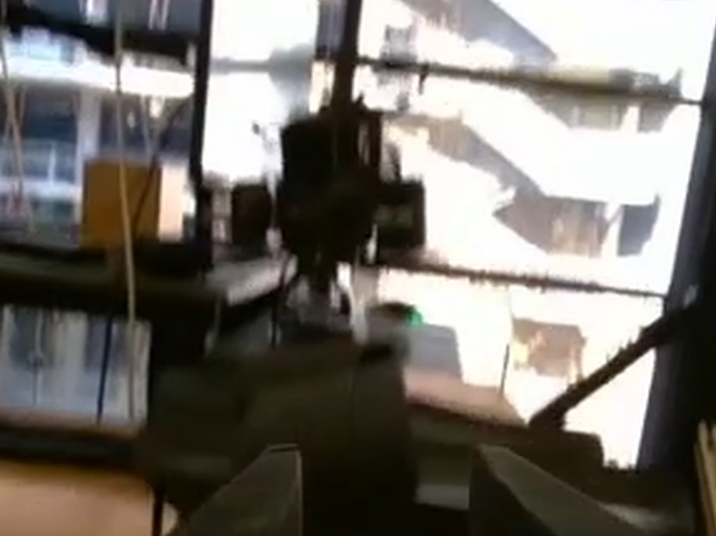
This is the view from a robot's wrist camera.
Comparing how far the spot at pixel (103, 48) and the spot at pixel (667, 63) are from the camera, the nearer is the spot at pixel (103, 48).
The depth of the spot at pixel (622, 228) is 9.6 feet.
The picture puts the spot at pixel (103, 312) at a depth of 3.6 feet.
